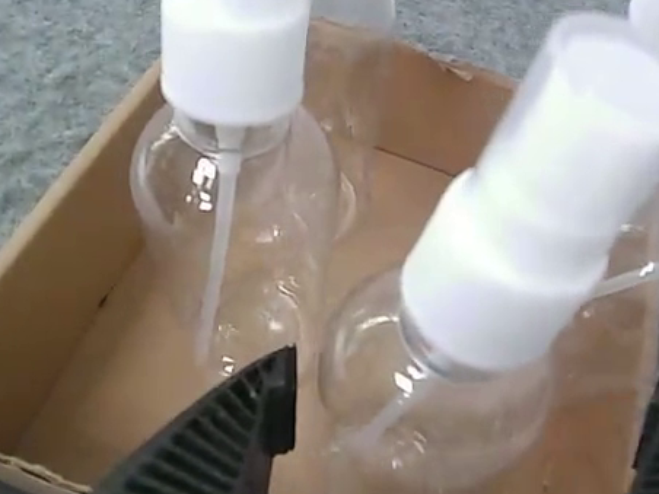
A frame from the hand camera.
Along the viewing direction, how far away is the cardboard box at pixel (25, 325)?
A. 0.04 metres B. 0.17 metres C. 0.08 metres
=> B
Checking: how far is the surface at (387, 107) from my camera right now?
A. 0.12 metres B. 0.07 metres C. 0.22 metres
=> C
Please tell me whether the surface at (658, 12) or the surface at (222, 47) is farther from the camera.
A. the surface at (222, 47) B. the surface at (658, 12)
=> B
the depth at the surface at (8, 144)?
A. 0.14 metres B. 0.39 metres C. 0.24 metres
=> C
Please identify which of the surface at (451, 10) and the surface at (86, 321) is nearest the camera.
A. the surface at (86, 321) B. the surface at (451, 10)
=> A
